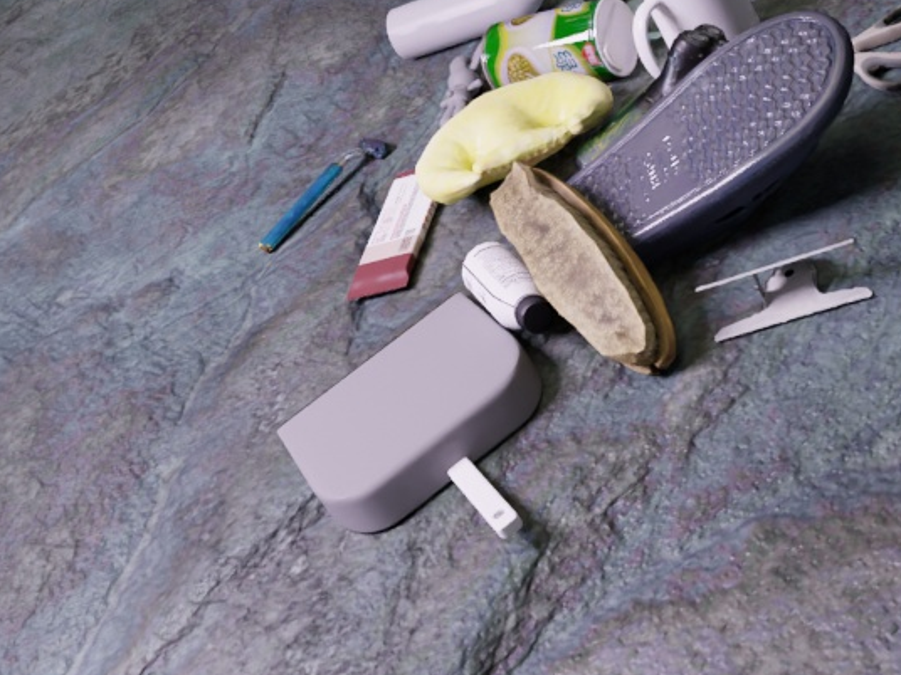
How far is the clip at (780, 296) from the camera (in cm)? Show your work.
Edge pixels: (696, 291), (855, 241)
Actual size across the view: about 10.2 cm
Size in the image = sqrt((855 - 696)^2 + (291 - 241)^2) = 167 px
Focal length: about 1540 px
Depth = focal length * actual size / size in the image = 1540 * 10.2 / 167 = 94.1 cm
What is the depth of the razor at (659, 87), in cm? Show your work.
Edge pixels: (577, 159), (719, 28)
Actual size across the view: about 14.5 cm
Size in the image = sqrt((719 - 577)^2 + (159 - 28)^2) = 193 px
Depth = focal length * actual size / size in the image = 1540 * 14.5 / 193 = 115.7 cm
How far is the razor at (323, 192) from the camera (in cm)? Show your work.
Edge pixels: (258, 246), (383, 139)
Actual size across the view: about 14.4 cm
Size in the image = sqrt((383 - 258)^2 + (246 - 139)^2) = 165 px
Depth = focal length * actual size / size in the image = 1540 * 14.4 / 165 = 134.4 cm
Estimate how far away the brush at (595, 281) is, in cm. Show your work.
Edge pixels: (501, 182), (677, 356)
Actual size across the view: about 16.1 cm
Size in the image = sqrt((677 - 501)^2 + (356 - 182)^2) = 247 px
Depth = focal length * actual size / size in the image = 1540 * 16.1 / 247 = 100.4 cm
